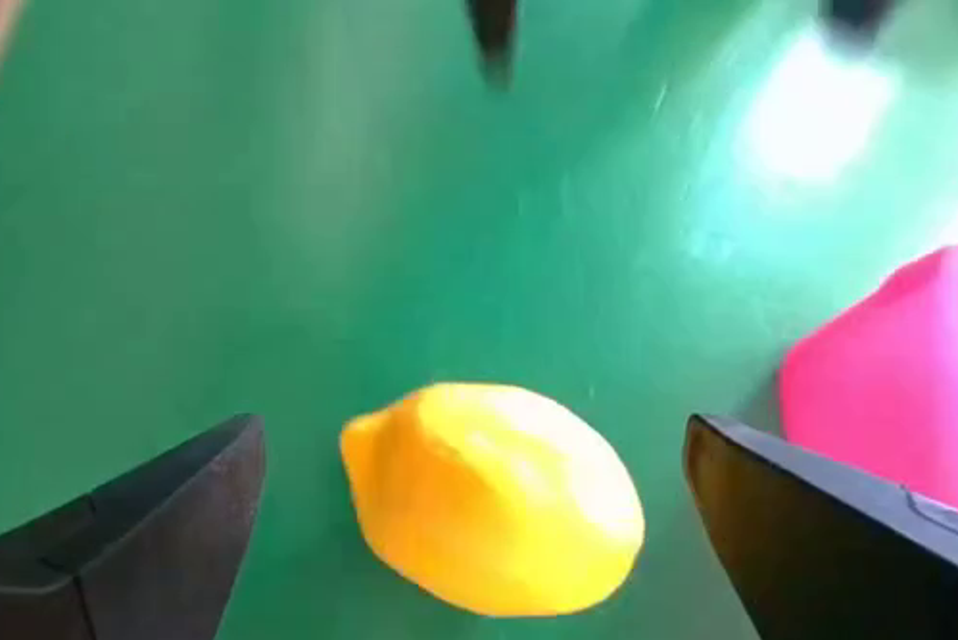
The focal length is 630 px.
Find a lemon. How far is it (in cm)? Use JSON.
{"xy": [492, 498], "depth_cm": 11.6}
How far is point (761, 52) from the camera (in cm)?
26.4
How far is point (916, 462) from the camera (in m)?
0.148
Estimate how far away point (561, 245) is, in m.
0.208
